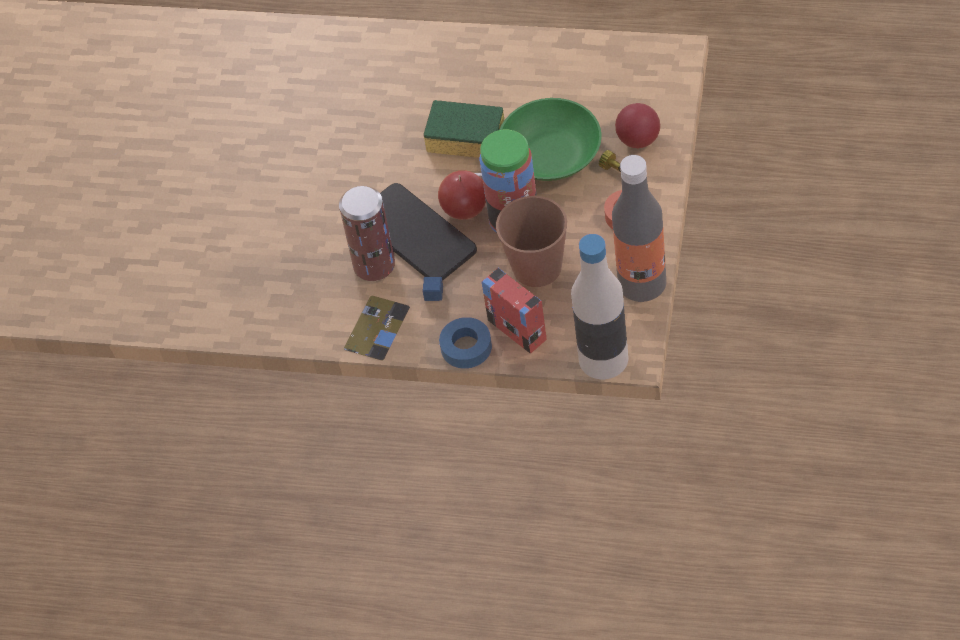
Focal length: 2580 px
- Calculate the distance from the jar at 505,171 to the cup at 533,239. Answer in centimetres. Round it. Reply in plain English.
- As the crow flies, the jar at 505,171 to the cup at 533,239 is 12 cm.
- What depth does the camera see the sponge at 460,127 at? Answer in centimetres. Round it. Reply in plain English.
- The range from the camera to the sponge at 460,127 is 330 cm.
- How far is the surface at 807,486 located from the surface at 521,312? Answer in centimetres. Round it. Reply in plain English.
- Between the surface at 807,486 and the surface at 521,312, the distance is 113 cm.
